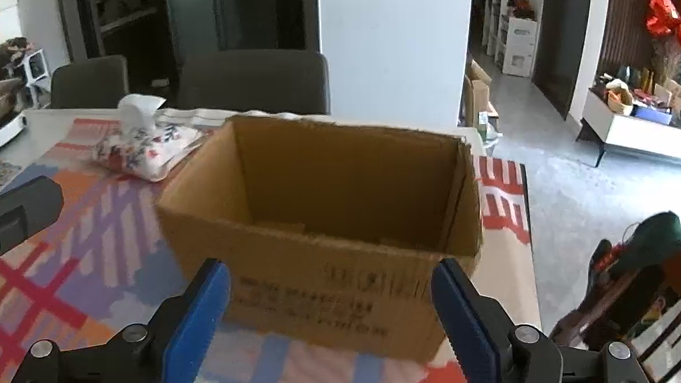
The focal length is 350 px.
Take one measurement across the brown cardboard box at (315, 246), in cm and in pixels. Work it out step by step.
Physical size ~ 19.9 cm
Edge pixels: (300, 338), (335, 125)
Apparent size = sqrt((335 - 300)**2 + (338 - 125)**2) = 216 px
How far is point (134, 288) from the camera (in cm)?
34.3
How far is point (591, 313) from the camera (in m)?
0.32
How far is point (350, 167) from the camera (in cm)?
34.6
